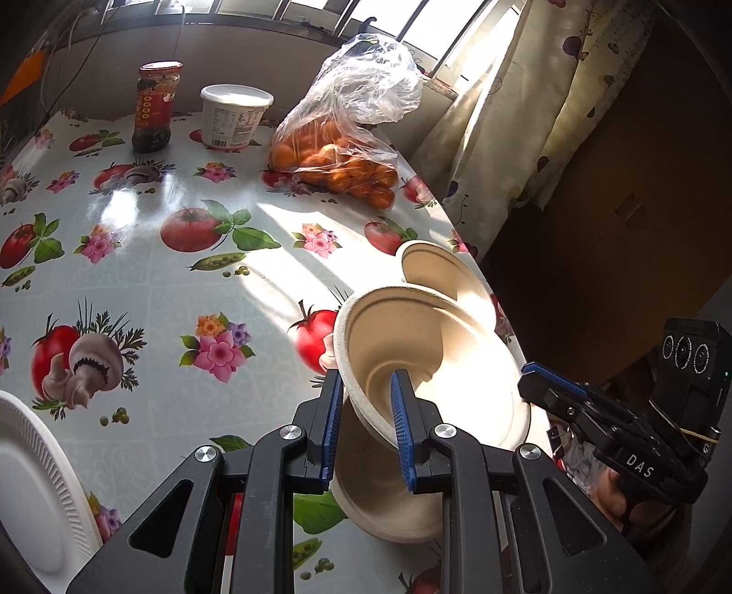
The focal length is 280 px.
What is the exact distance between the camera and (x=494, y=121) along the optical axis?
43.9 centimetres

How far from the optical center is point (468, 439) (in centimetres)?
7.4

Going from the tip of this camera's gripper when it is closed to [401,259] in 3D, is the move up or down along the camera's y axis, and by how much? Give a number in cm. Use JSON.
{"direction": "up", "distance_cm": 8.1}

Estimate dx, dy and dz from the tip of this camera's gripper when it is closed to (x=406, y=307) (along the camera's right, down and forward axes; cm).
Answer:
(2.8, -3.4, 5.4)

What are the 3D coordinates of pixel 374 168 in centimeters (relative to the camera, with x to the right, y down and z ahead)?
(1.5, -20.1, 37.4)

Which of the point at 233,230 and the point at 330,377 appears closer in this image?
the point at 330,377

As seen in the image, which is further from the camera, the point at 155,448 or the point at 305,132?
the point at 305,132

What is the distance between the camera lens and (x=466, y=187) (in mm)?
533

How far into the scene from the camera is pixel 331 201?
0.37m

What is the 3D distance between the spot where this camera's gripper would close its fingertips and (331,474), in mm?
60

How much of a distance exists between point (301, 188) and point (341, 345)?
0.31 meters

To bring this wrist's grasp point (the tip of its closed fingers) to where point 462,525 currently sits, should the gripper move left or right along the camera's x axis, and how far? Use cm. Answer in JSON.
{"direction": "right", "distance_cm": 2.2}

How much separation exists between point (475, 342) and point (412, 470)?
0.14 meters

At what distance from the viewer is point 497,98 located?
407mm

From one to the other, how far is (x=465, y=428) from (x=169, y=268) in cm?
26.8

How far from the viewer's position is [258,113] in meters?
0.32

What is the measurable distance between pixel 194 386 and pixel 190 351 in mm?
28

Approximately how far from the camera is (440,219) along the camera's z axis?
0.43 metres

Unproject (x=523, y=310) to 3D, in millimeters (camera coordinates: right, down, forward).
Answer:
(585, 15, 913)

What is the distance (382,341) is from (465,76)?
877mm

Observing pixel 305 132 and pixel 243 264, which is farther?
pixel 305 132

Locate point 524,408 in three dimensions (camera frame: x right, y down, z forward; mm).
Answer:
(98, 62, 144)

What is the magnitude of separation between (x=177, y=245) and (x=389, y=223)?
28.8 cm

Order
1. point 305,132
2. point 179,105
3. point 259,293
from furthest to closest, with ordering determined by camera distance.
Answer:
point 179,105, point 305,132, point 259,293

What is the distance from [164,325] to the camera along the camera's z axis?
0.18 meters

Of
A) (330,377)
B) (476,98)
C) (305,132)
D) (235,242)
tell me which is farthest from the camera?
(476,98)

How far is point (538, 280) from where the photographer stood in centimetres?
85.6
